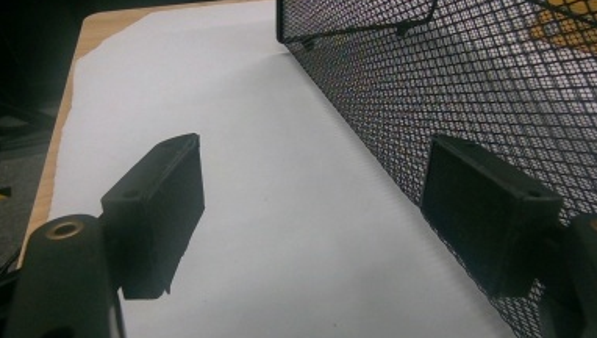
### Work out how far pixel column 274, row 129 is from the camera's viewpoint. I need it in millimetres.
239 mm

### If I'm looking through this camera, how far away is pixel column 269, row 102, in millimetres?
263 mm

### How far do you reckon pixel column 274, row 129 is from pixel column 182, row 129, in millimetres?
64 mm

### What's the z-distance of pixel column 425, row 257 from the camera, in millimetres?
168 mm

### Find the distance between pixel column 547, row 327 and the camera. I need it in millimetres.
71 mm

